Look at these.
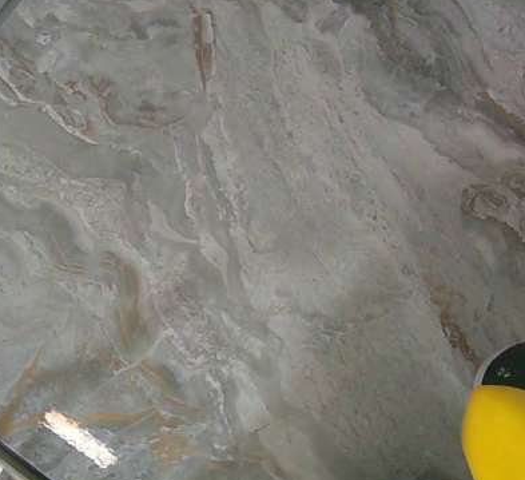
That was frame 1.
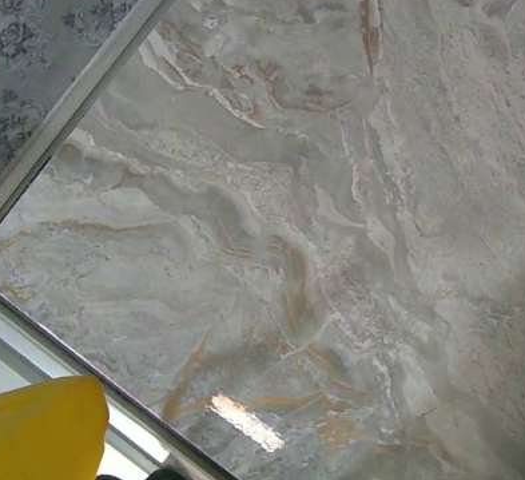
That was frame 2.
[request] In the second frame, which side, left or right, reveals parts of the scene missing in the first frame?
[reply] left
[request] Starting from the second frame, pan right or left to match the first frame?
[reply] right
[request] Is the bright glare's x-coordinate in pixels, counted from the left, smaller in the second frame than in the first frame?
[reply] no
